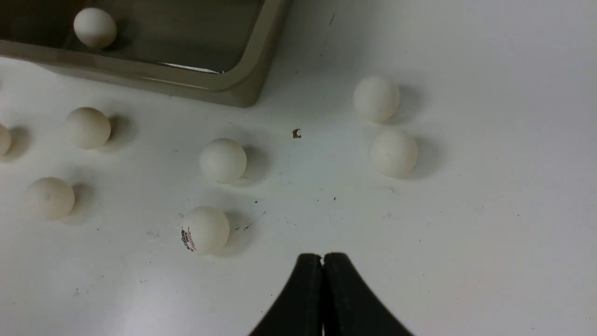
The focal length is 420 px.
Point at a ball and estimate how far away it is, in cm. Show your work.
Position in the image: (376, 98)
Opposite edges: (354, 91), (398, 105)
Size in the image = √((398 − 354)² + (105 − 91)²) = 46 px
True size ≈ 4.0 cm
Distance = focal length × true size / size in the image = 420 × 4.0 / 46 = 36.5 cm
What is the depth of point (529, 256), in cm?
33.2
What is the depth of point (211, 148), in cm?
36.0
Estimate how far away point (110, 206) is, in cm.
39.8
